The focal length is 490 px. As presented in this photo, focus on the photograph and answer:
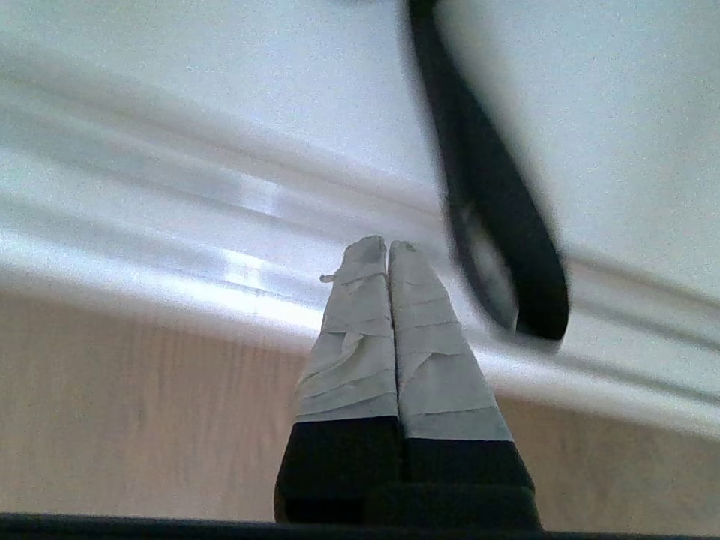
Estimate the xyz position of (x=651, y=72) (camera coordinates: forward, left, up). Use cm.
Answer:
(29.1, -16.9, 11.5)

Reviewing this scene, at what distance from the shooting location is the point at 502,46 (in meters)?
0.26

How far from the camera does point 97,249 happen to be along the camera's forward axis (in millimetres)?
221

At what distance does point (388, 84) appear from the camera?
245 millimetres

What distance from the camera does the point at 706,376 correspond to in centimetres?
36.0

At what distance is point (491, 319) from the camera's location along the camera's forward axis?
0.964 ft

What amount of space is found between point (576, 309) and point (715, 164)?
13.0 cm

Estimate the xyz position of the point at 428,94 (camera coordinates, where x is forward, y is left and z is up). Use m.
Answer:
(0.253, -0.035, 0.090)

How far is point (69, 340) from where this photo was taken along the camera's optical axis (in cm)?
28.5

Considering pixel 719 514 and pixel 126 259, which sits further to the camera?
pixel 719 514

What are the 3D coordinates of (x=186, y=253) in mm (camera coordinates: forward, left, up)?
(233, 85, 8)

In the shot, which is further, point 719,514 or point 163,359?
point 719,514

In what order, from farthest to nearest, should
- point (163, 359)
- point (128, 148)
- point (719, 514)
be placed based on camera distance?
point (719, 514) > point (163, 359) > point (128, 148)

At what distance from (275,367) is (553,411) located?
0.24m

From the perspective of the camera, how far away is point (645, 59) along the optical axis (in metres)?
0.29

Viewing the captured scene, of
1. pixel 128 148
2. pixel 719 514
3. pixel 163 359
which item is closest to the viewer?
pixel 128 148

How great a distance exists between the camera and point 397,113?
25.0 cm

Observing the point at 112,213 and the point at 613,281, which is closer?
the point at 112,213

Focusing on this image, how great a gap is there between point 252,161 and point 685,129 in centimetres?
26.3

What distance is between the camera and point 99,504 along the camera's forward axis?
0.31 m

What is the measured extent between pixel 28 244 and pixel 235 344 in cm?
13.9

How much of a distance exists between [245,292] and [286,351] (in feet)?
0.32

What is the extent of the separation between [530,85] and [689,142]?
12.0 cm
